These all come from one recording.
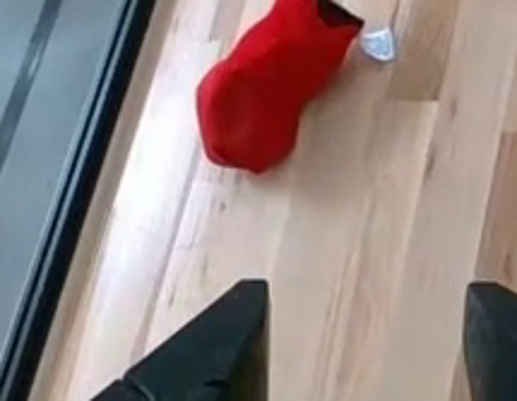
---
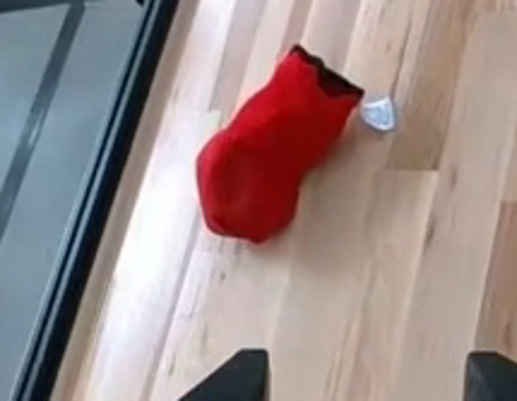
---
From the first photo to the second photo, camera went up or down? up
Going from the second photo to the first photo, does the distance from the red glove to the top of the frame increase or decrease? decrease
